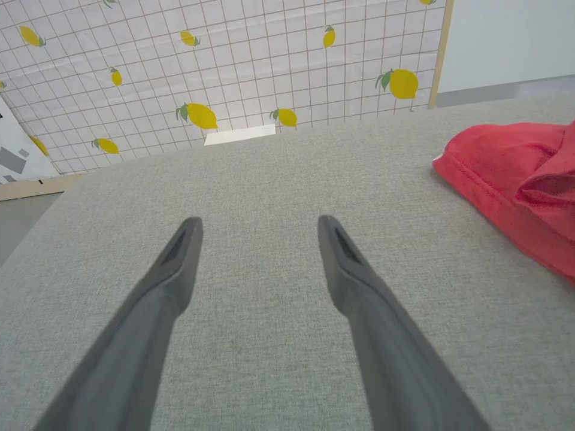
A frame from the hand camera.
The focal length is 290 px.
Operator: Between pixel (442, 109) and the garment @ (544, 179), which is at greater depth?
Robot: Probably pixel (442, 109).
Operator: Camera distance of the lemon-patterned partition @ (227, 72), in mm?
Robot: Close to 786 mm.
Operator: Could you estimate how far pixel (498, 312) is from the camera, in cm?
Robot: It's about 18.6 cm away.
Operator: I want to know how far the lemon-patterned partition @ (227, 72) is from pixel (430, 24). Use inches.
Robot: The distance is about 21.2 in.
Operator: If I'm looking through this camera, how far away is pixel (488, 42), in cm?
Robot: 97.6 cm, roughly.
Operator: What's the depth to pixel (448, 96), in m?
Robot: Close to 1.092 m.
